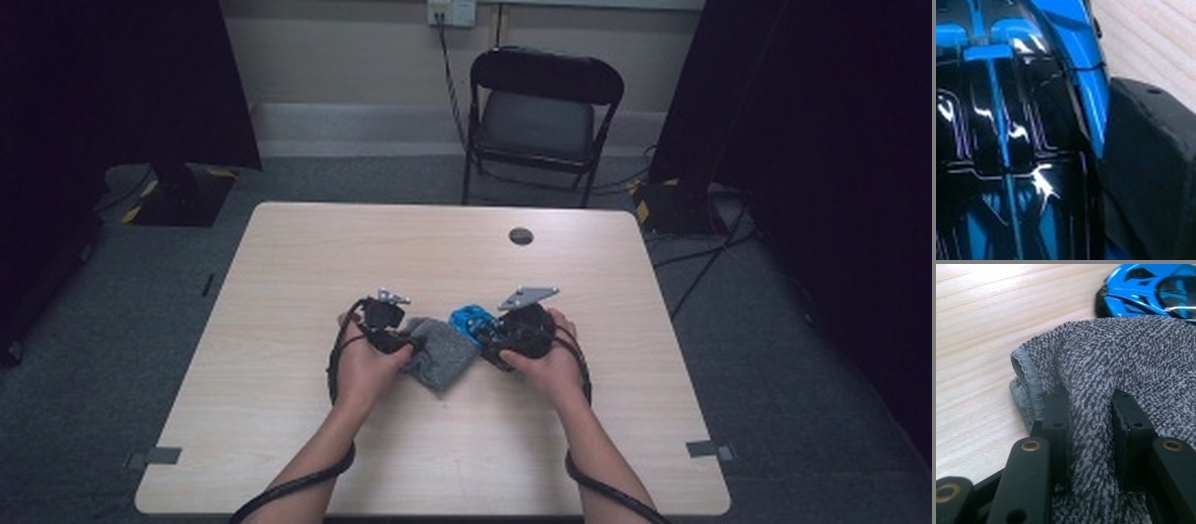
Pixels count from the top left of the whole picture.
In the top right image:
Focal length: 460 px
is the surface at column 1181, row 197 further away than 0.038 meters from cam
a) Yes
b) No
-> a)
Please identify which of the surface at column 1122, row 26 and the surface at column 1105, row 97 is nearest the camera.
a) the surface at column 1105, row 97
b) the surface at column 1122, row 26
-> a)
Give the depth of the surface at column 1180, row 218 relative to the camera.
a) 0.156 meters
b) 0.076 meters
-> b)
What is the distance between the camera and the blue toy car @ column 992, row 154?
a) 0.135 meters
b) 0.084 meters
c) 0.052 meters
-> b)
